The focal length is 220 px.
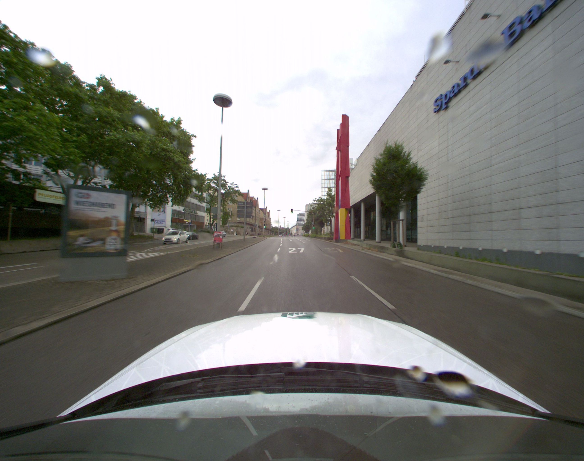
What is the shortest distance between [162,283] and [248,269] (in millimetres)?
3035

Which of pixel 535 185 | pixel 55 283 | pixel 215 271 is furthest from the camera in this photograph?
pixel 535 185

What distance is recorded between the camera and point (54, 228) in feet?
81.2

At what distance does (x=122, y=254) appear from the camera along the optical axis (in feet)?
21.3

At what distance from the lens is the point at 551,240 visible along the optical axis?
29.9 ft

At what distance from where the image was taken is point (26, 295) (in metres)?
4.64

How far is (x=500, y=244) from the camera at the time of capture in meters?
11.5

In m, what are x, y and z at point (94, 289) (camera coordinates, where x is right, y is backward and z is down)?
(-4.90, -5.32, 1.45)

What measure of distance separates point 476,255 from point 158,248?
72.7ft

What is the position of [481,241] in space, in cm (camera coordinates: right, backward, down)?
(1074, -1268, 72)

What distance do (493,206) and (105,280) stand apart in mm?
17309

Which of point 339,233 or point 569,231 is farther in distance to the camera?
point 339,233

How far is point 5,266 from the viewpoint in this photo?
8983 mm

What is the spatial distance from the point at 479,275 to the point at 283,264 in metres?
7.02

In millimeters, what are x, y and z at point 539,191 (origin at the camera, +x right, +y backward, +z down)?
(10695, -9610, -1644)

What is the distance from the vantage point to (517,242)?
10.5 metres

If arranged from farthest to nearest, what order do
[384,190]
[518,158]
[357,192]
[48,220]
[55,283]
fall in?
[357,192] → [48,220] → [384,190] → [518,158] → [55,283]

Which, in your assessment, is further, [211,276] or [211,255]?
[211,255]

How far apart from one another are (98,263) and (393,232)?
579 inches

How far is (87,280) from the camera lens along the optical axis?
602 centimetres

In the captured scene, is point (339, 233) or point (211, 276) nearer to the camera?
point (211, 276)

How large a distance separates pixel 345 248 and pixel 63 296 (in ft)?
54.7

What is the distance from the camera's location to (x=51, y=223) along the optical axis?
24555mm
